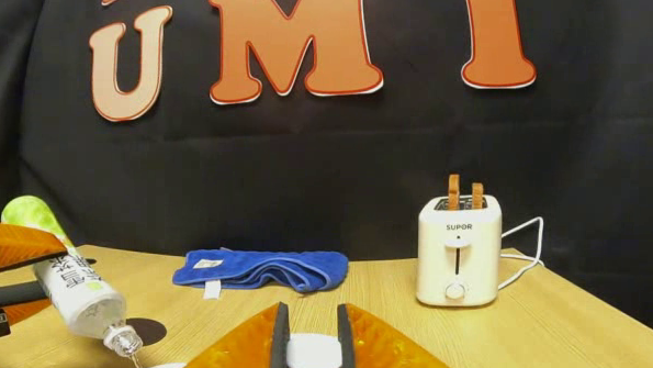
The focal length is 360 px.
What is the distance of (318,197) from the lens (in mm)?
694

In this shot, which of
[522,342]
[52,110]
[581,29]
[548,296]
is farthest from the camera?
[52,110]

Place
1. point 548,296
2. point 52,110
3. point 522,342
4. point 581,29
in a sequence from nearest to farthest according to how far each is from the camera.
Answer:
1. point 522,342
2. point 548,296
3. point 581,29
4. point 52,110

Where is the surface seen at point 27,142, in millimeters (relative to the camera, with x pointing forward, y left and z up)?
(818, 963, 123)

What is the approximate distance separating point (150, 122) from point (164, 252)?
0.362 metres

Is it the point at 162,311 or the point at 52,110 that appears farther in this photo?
the point at 52,110

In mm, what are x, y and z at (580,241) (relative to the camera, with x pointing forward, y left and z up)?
(558, -506, -144)

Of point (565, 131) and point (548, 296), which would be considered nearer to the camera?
point (548, 296)

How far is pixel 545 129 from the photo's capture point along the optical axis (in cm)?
55.1

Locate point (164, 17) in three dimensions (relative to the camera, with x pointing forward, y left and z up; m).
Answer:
(0.704, 0.401, 0.461)

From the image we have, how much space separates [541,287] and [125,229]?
923 millimetres

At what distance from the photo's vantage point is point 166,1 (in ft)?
2.319

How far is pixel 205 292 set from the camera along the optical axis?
0.581 m

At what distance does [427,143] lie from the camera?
624 mm

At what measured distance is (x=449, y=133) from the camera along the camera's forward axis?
0.609m

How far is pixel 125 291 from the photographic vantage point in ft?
1.837

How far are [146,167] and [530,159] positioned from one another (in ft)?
2.735

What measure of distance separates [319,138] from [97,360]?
573 millimetres

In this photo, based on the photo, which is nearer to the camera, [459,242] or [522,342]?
[522,342]

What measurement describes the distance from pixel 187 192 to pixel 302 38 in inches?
17.95

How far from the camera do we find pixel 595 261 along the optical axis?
0.548 meters

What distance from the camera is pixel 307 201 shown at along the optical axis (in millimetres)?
700

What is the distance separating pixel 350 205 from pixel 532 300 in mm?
396
